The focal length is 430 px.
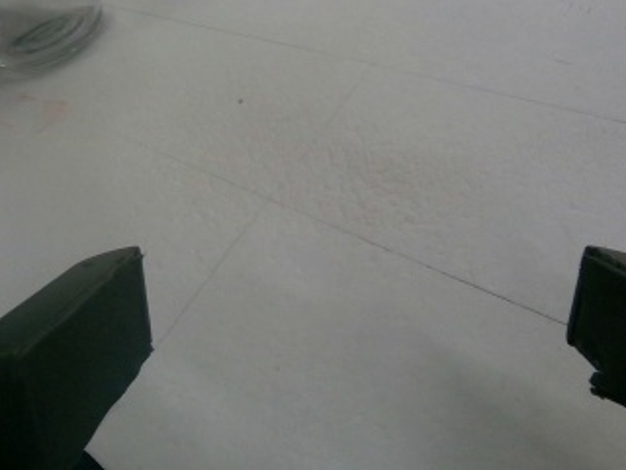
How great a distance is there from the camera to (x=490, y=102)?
19.1 centimetres

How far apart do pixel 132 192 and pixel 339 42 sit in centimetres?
13.5

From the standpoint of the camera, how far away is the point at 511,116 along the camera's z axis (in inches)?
7.27

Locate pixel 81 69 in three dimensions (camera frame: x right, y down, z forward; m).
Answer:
(-0.143, -0.102, 0.262)

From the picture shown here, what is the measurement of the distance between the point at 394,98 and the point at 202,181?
98mm

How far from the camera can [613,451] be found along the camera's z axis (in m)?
0.117

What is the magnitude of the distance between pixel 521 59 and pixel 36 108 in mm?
266

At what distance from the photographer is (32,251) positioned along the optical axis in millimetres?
191

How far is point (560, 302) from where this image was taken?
140 millimetres

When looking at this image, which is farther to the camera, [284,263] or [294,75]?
[294,75]

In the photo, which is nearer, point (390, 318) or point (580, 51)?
point (390, 318)

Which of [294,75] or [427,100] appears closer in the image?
[427,100]

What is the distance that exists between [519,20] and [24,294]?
10.52 inches

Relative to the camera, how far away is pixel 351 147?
0.625ft

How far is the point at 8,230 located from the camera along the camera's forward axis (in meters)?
0.200

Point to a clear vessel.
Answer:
(26, 30)

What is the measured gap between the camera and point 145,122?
224 mm

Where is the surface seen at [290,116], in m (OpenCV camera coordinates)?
(-0.011, -0.058, 0.208)
